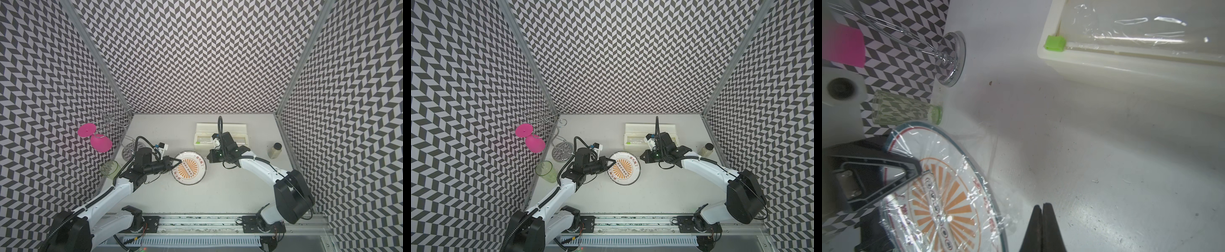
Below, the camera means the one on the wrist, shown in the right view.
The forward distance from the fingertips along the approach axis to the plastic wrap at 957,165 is 4.0 cm.
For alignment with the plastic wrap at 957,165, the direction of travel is left.
